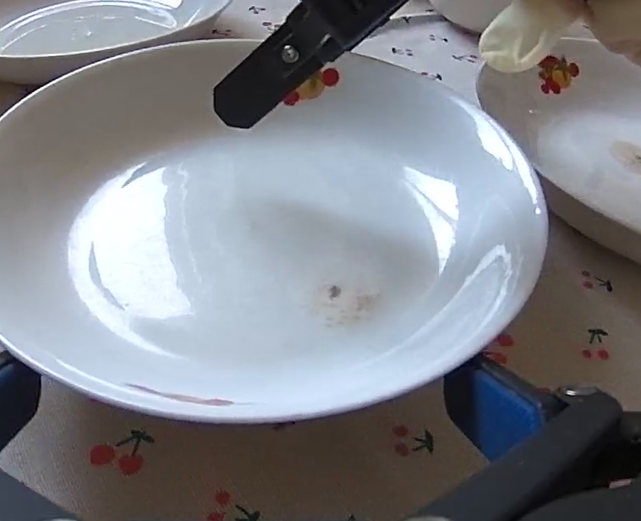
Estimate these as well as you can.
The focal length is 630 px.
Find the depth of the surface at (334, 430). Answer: approx. 6.7 inches
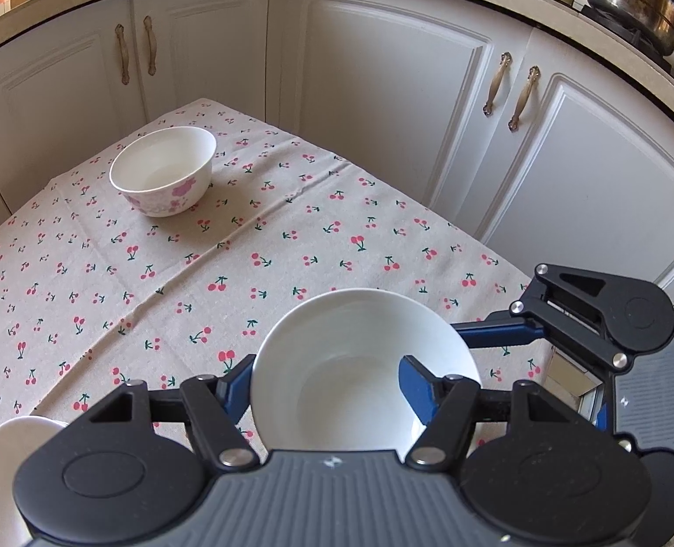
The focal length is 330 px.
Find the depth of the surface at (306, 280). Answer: approx. 10.5 inches
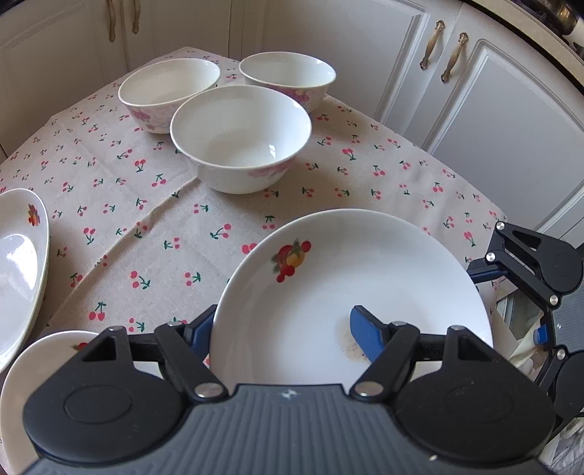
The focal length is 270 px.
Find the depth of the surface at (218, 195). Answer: approx. 8.8 inches
